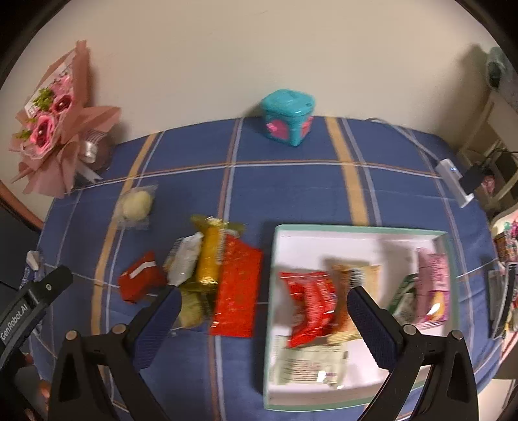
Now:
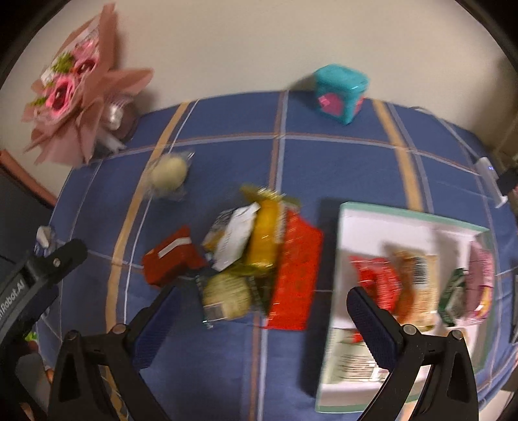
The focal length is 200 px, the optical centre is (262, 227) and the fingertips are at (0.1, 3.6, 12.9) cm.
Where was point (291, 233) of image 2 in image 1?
[228, 256]
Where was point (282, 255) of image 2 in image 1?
[222, 274]
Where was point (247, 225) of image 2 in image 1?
[194, 251]
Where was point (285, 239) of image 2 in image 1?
[223, 260]
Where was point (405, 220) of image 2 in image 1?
[346, 234]
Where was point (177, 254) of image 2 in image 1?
[145, 275]
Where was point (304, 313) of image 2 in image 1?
[248, 323]
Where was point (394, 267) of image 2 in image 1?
[331, 280]
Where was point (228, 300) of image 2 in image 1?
[184, 312]
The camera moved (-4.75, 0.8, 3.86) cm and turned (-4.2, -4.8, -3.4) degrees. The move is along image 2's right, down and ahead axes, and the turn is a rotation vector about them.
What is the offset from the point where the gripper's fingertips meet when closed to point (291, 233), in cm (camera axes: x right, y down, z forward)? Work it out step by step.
Match in image 1: (228, 256)
Lens distortion: small
With the camera's turn undone = (228, 256) rotated by (4.2, 4.8, 3.4) degrees = (244, 239)
Parallax in x = 244 − 291 = -47 px
Pixels from centre = 244 − 262 = -18 px
Depth = (focal length × move right − pixels from centre × move ahead) ÷ parallax = (200 × (-4.75) − (-18) × 3.86) ÷ (-47) = (-950 − (-69.48)) ÷ (-47) = -880.52 ÷ (-47) = 18.7 cm
Right of the camera = (x − centre x) × depth ÷ focal length = (291 − 262) × 18.7 ÷ 200 = 2.7 cm
Down from the camera = (y − centre y) × depth ÷ focal length = (233 − 227) × 18.7 ÷ 200 = 0.6 cm
From the fingertips = (right, down, depth) − fingertips = (2.7, 0.6, 18.7) − (0.1, 3.6, 12.9) = (2.6, -3.0, 5.8) cm
Between the fingers? no
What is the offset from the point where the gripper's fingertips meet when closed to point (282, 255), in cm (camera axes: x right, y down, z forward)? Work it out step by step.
Match in image 1: (222, 274)
Lens distortion: small
With the camera's turn undone = (222, 274) rotated by (4.2, 4.8, 3.4) degrees = (237, 256)
Parallax in x = 237 − 282 = -45 px
Pixels from centre = 237 − 262 = -25 px
Depth = (focal length × move right − pixels from centre × move ahead) ÷ parallax = (200 × (-4.75) − (-25) × 3.86) ÷ (-45) = (-950 − (-96.5)) ÷ (-45) = -853.5 ÷ (-45) = 19.0 cm
Right of the camera = (x − centre x) × depth ÷ focal length = (282 − 262) × 19.0 ÷ 200 = 1.9 cm
Down from the camera = (y − centre y) × depth ÷ focal length = (255 − 227) × 19.0 ÷ 200 = 2.7 cm
From the fingertips = (right, down, depth) − fingertips = (1.9, 2.7, 19.0) − (0.1, 3.6, 12.9) = (1.8, -0.9, 6.1) cm
Between the fingers? no
